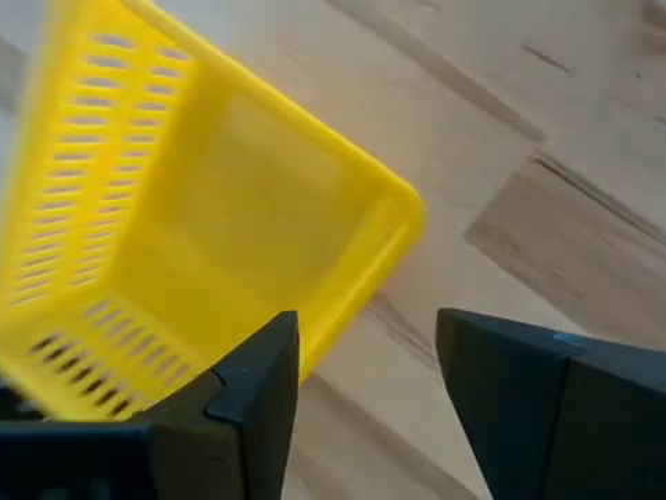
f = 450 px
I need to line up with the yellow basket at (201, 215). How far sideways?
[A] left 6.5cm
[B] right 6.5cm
[A] left 6.5cm
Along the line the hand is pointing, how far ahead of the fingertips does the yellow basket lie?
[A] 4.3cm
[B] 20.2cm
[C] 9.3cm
[C] 9.3cm
